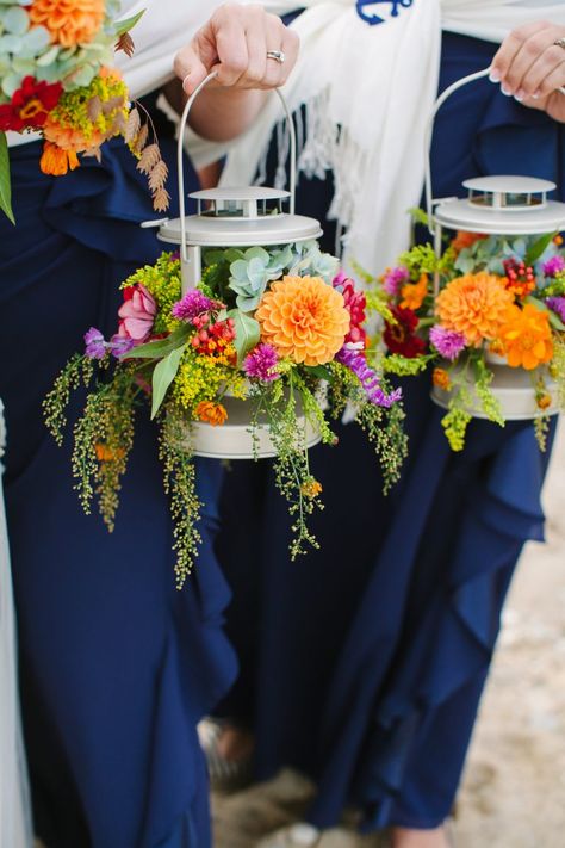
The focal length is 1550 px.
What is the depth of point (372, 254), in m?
1.454
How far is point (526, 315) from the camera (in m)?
1.266
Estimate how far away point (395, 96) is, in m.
1.402
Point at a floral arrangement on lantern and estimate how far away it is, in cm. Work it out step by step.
Pixel: (224, 359)
Opposite edges: (49, 427), (364, 338)
Span in pixels = √((364 - 49)² + (427 - 338)²) = 327 px
Real span ≈ 25.4 cm
Depth = focal length · real span / span in pixels = 1550 · 25.4 / 327 = 120.4 cm
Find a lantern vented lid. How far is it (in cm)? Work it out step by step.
Pixel: (241, 220)
Opposite edges: (162, 223), (317, 221)
Span in pixels = √((317 - 162)² + (223 - 221)²) = 155 px
Real span ≈ 12.1 cm
Depth = focal length · real span / span in pixels = 1550 · 12.1 / 155 = 121.0 cm
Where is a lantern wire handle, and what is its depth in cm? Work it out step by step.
Pixel: (181, 154)
Opposite edges: (179, 187), (291, 113)
Span in pixels = √((291 - 179)² + (187 - 113)²) = 134 px
Real span ≈ 10.1 cm
Depth = focal length · real span / span in pixels = 1550 · 10.1 / 134 = 116.8 cm
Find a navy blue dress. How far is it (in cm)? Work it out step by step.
Pixel: (392, 559)
Opposite edges: (327, 822), (494, 47)
Span in pixels = √((494 - 327)² + (822 - 47)²) = 793 px
Real span ≈ 83.1 cm
Depth = focal length · real span / span in pixels = 1550 · 83.1 / 793 = 162.4 cm
